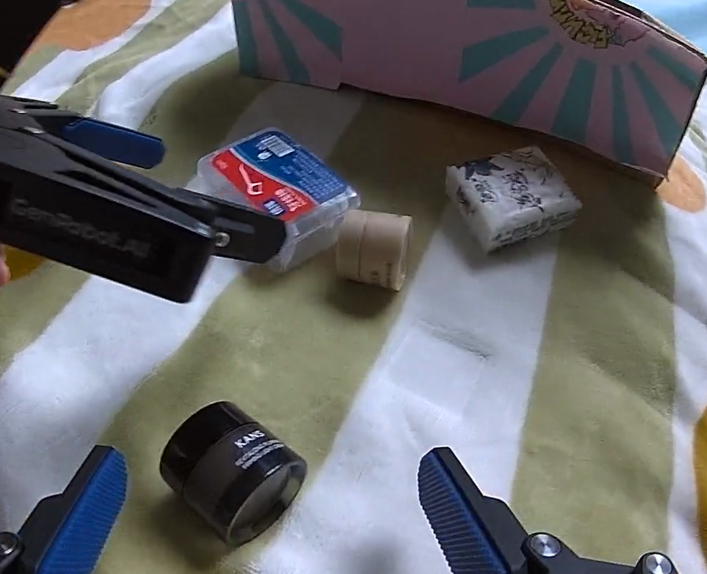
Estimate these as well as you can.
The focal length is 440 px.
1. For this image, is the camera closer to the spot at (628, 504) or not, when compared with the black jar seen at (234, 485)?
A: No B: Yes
A
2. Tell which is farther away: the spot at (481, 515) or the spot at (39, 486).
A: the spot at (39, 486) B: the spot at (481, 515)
A
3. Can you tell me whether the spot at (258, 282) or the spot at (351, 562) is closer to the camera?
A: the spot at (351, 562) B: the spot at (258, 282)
A
